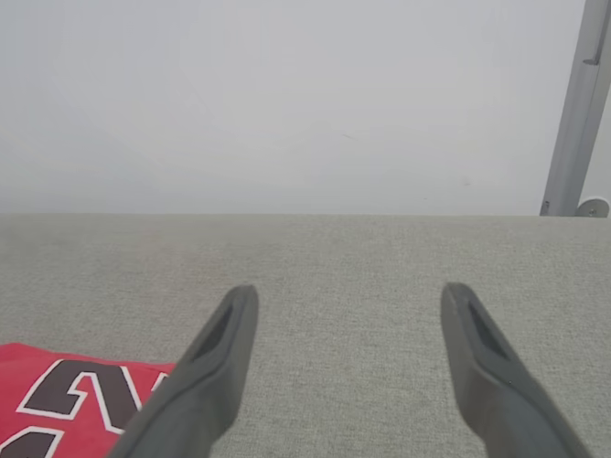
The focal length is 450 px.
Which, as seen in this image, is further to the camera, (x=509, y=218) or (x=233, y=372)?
(x=509, y=218)

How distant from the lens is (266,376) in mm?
287

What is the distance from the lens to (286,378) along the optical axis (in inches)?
11.16

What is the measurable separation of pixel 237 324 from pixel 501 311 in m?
0.267

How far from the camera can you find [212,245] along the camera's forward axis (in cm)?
42.1

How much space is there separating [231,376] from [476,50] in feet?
1.675

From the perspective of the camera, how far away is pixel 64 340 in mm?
335

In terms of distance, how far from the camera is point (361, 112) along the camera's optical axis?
55.3 centimetres

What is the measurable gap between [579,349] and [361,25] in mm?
394

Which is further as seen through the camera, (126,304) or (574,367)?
(126,304)

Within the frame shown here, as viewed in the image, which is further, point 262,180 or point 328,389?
point 262,180

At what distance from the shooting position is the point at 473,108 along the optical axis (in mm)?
529

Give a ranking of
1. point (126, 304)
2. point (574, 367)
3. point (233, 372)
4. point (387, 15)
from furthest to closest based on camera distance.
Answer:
point (387, 15)
point (126, 304)
point (574, 367)
point (233, 372)

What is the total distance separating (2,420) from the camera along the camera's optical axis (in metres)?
0.232

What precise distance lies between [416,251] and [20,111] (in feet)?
1.835

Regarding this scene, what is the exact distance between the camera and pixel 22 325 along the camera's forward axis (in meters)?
0.357

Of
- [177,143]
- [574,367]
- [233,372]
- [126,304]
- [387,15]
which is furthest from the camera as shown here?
[177,143]

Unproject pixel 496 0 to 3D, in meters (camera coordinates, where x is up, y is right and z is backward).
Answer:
(0.245, 0.204, -0.459)

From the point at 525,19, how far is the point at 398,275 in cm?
33.2

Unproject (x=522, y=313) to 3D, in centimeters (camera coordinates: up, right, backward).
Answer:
(-5.9, 15.2, -30.6)

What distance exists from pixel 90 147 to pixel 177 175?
12.3 centimetres

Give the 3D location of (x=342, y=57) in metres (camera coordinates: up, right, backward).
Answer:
(0.201, 0.043, -0.519)

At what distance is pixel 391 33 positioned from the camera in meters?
0.495
